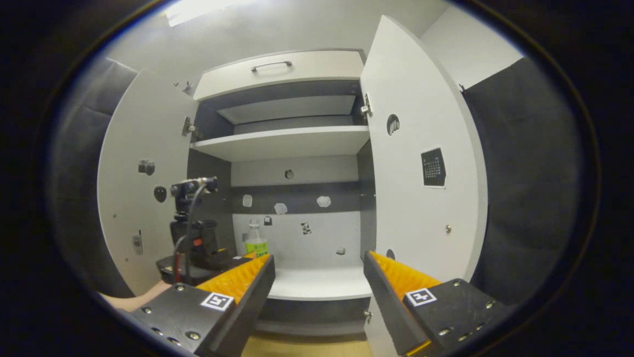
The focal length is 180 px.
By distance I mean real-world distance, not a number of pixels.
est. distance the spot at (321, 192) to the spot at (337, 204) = 72 mm.
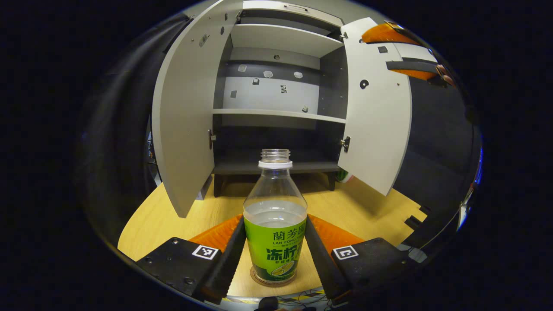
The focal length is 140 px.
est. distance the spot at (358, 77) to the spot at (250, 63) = 498 mm.
